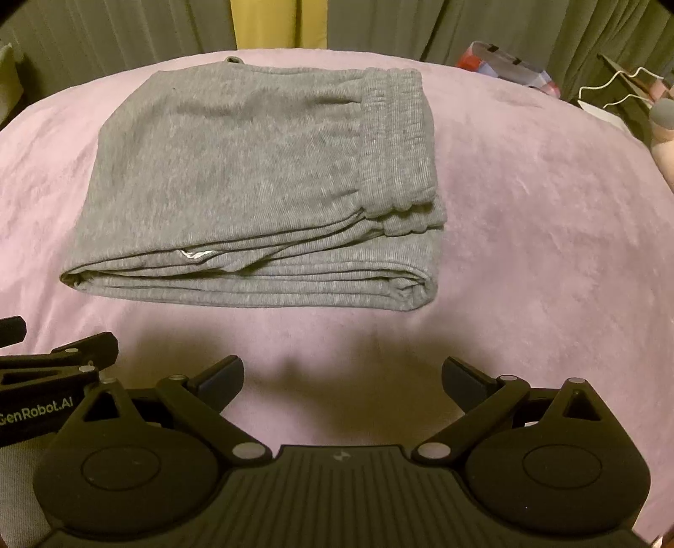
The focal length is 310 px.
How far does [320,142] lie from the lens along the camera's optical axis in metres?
0.222

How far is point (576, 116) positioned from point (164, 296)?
63.7cm

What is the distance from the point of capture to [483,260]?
0.832 feet

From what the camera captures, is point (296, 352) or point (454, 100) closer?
point (296, 352)

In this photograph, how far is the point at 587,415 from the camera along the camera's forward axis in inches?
2.62

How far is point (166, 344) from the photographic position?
0.219 m

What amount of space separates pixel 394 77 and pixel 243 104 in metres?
0.129

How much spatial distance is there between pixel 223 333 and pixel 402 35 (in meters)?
1.131

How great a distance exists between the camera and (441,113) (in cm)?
32.3

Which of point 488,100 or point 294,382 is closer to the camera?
point 294,382

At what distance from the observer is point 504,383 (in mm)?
85

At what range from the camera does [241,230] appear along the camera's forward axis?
190mm

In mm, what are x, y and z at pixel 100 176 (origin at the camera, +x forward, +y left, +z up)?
(219, 223, 104)

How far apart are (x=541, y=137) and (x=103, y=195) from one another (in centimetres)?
51.2

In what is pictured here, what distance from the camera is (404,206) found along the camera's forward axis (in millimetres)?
189

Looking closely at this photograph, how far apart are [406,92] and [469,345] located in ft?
0.660

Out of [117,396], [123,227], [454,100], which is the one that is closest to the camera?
[117,396]

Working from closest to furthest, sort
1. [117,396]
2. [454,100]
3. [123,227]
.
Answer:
[117,396] → [123,227] → [454,100]

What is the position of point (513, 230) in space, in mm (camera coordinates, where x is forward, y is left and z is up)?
(266, -166, 55)

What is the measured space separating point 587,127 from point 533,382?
463 mm

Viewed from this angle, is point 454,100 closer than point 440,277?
No

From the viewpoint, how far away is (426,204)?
7.98 inches

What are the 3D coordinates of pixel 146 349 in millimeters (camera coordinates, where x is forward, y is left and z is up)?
(216, 155, -49)
